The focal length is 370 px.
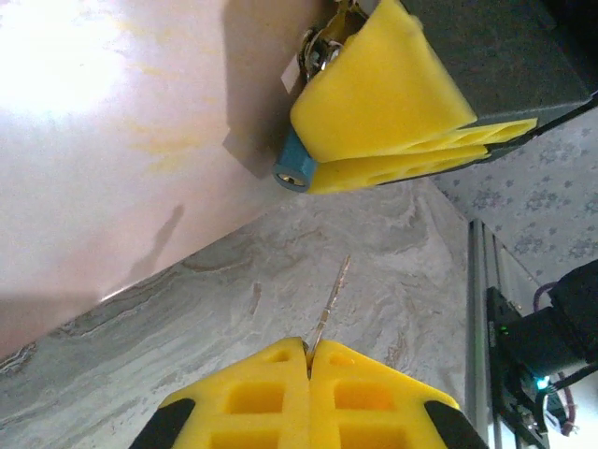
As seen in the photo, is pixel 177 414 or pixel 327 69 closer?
pixel 177 414

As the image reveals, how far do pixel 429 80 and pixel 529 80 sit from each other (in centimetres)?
2.7

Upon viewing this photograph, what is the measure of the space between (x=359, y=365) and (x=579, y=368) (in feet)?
1.34

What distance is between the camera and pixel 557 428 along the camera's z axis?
0.39 metres

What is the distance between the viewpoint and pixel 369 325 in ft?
0.94

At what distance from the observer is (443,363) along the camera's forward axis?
12.77 inches

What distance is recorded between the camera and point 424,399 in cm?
6.3

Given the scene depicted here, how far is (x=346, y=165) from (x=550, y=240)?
0.69 metres

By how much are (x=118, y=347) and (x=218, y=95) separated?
5.19 inches

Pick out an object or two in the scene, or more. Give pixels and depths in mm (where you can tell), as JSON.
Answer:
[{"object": "tiny teal-blue padlock", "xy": [293, 168], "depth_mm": 95}, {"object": "key", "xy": [329, 301]}, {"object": "aluminium rail", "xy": [478, 309], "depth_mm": 441}]

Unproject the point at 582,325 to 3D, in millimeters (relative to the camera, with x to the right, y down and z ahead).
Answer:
(261, 93, 339)

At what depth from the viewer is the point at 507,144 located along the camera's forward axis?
115mm

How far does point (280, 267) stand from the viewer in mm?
260

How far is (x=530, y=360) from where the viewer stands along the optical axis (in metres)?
0.38

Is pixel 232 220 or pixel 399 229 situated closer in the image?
pixel 232 220

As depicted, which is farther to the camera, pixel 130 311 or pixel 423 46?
pixel 130 311

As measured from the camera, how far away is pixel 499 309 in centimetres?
46.0

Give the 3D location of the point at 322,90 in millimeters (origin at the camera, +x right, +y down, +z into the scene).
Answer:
(5, -33, 89)
